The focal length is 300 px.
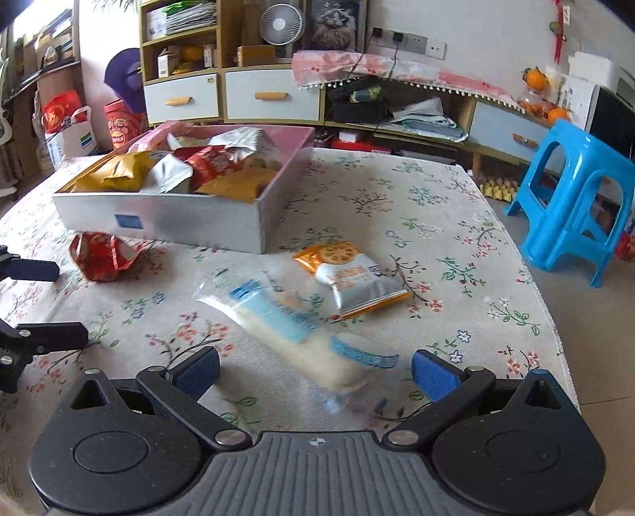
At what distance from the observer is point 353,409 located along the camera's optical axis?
0.13 m

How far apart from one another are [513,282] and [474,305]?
5.8 cm

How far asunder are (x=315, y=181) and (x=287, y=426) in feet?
0.84

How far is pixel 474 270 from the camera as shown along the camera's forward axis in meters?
0.21

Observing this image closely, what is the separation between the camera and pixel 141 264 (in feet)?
0.66

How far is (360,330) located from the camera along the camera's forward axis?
0.17 metres

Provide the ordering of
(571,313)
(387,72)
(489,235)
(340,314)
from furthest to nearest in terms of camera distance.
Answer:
(387,72) > (571,313) > (489,235) > (340,314)

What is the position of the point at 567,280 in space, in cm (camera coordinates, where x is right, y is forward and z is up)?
(81.3, 71.0, 0.1)

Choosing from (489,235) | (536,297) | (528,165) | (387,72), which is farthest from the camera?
(528,165)

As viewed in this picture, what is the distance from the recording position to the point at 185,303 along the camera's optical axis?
0.18 metres

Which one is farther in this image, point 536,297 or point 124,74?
point 124,74

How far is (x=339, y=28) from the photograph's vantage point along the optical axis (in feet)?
2.86

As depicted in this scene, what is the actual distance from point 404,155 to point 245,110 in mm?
621

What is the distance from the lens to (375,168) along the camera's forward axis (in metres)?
0.35

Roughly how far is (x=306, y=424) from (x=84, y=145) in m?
1.89

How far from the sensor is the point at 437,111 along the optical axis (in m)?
0.89

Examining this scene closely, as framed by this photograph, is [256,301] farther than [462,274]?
No

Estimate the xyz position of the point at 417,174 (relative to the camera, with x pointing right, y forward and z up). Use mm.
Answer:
(126, 347, 135)

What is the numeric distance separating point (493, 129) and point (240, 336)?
3.685 ft

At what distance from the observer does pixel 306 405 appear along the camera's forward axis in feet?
0.44

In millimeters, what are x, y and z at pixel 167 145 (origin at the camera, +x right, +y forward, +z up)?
(-187, 301, 166)

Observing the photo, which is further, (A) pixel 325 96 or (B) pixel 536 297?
(A) pixel 325 96

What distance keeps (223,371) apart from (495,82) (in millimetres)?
1426
